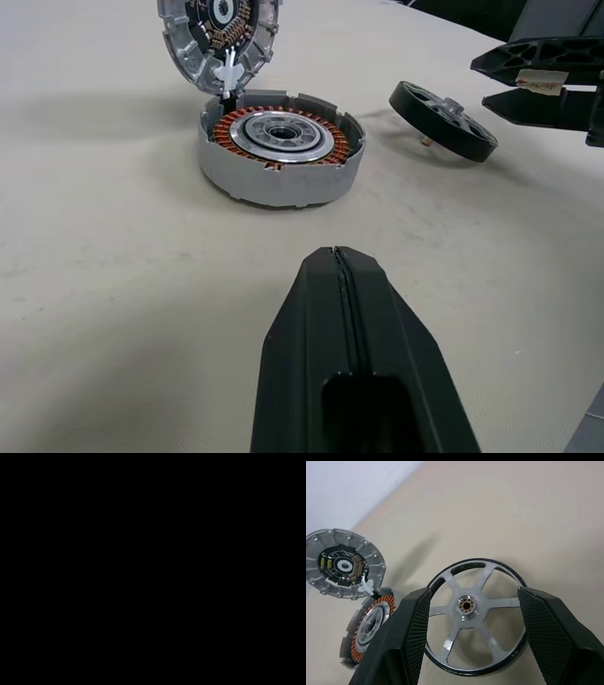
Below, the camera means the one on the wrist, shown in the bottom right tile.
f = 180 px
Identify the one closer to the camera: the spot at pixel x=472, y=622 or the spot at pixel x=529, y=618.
The spot at pixel x=529, y=618 is closer.
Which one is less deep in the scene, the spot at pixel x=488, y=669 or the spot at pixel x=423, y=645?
Should be the spot at pixel x=423, y=645.
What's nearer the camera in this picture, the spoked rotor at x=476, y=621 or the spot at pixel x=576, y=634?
It's the spot at pixel x=576, y=634.
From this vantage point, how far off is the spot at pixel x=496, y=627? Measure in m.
Maybe 0.128 m.
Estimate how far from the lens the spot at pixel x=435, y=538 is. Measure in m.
Depth: 0.265 m.
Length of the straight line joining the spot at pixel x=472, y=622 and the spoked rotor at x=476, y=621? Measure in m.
It's about 0.003 m.
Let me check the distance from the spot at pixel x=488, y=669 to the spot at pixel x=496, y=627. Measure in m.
About 0.028 m.
